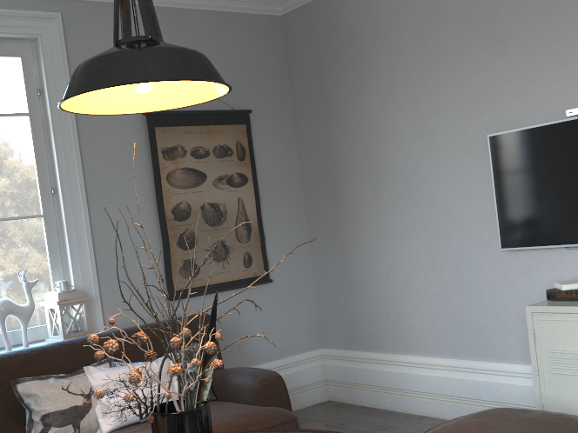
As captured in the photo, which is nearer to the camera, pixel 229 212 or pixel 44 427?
pixel 44 427

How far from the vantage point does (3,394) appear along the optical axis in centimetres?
334

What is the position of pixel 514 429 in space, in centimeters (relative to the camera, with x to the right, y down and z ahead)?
(78, 74, 266)

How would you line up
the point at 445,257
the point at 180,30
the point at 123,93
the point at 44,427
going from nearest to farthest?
the point at 123,93
the point at 44,427
the point at 445,257
the point at 180,30

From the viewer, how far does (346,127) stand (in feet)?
16.2

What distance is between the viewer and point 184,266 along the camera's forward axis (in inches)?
184

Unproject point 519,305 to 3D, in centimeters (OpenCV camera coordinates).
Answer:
(120, 47, 404)

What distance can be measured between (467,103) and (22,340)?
2707 mm

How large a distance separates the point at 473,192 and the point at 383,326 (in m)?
1.11

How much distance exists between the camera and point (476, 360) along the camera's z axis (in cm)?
429

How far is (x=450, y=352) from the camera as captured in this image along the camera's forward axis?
443 centimetres

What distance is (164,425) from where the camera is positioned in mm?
2174

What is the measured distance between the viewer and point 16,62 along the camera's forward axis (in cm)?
421

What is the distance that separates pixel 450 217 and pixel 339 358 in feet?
4.46

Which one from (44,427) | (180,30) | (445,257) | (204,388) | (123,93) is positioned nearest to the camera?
(204,388)

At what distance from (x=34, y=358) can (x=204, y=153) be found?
181 cm

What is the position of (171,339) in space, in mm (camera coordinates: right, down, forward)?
(-343, 358, 2220)

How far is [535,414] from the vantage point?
2.83m

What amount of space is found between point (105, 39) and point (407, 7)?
5.71 feet

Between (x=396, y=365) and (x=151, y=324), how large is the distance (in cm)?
165

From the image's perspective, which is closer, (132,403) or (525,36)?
(132,403)

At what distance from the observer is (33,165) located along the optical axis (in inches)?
166
